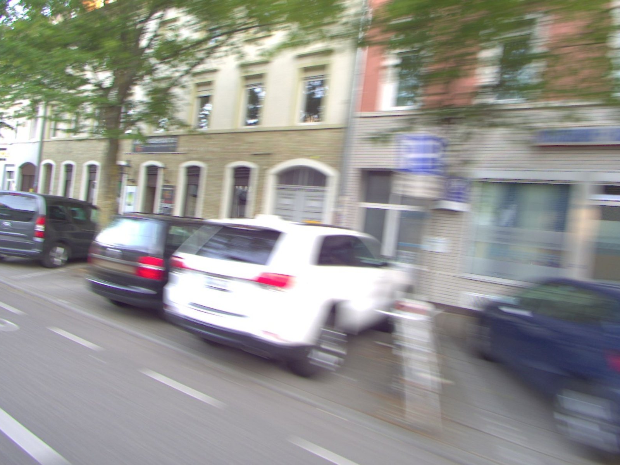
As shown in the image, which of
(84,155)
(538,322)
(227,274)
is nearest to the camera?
(227,274)

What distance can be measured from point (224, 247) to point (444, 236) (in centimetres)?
704

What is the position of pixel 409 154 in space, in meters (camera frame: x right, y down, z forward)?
(1.03, -0.78, 4.00)

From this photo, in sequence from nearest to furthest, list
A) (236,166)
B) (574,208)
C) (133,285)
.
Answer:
1. (133,285)
2. (574,208)
3. (236,166)

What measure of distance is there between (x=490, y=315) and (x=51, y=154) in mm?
23012

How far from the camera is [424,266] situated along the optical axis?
5.36m

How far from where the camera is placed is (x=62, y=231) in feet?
31.4

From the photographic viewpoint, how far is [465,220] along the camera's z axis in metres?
9.52

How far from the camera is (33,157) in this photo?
71.1 ft

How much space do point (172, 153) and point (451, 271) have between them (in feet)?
37.8

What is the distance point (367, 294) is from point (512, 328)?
187cm

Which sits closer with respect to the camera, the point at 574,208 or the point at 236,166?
the point at 574,208

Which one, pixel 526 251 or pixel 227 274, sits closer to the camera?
pixel 227 274

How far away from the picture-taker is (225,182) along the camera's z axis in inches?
544

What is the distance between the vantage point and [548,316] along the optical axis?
13.7 feet

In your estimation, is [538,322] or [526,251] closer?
[538,322]

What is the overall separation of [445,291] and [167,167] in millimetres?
11693

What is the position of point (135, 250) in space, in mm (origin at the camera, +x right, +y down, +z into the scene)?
(-2573, 260, 5612)

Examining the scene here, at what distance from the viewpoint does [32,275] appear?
8.55 meters

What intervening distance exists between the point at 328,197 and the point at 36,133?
20.6 m

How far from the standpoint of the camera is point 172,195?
1532 cm

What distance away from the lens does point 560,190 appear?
28.6 ft

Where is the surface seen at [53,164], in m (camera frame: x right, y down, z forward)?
(-13.74, -3.48, 20.47)
